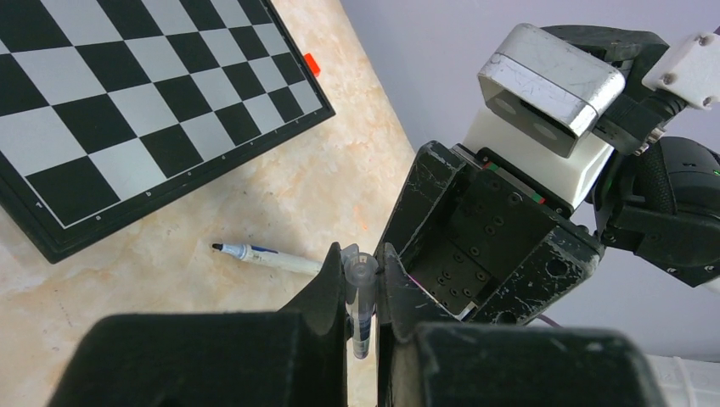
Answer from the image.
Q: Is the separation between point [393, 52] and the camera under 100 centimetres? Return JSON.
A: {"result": true}
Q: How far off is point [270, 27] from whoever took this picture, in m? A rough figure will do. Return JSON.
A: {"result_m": 0.41}
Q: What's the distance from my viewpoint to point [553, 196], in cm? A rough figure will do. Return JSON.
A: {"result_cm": 16}
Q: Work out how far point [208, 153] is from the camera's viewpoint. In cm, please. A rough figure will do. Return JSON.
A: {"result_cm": 30}
